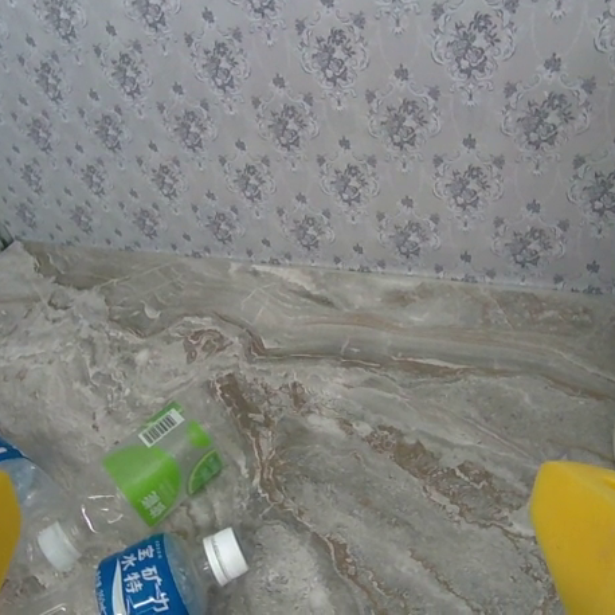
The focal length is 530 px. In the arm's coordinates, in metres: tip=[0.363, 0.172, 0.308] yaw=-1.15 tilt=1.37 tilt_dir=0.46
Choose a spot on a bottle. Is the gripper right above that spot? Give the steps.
Bottle: pixel (161, 575)
Spot straight below the gripper: below the image
Gap right in the image ≈ -0.116 m
Gap up in the image ≈ 0.094 m
Image right, in the arm's axes = (cos(yaw), sin(yaw)) = (cos(-1.15), sin(-1.15)) = (0.408, -0.913)
Image up, in the arm's axes = (-sin(yaw), cos(yaw)) = (0.913, 0.408)
Move = gap right · image right + gap up · image up = -0.116 · (0.408, -0.913) + 0.094 · (0.913, 0.408) = (0.038, 0.144) m
Target = tip + move = (0.363, 0.172) + (0.038, 0.144) = (0.401, 0.316) m
Length of the move = √(0.038² + 0.144²) = 0.149 m
Lined up (within 0.02 m)? 0.149 ≥ 0.02, so no
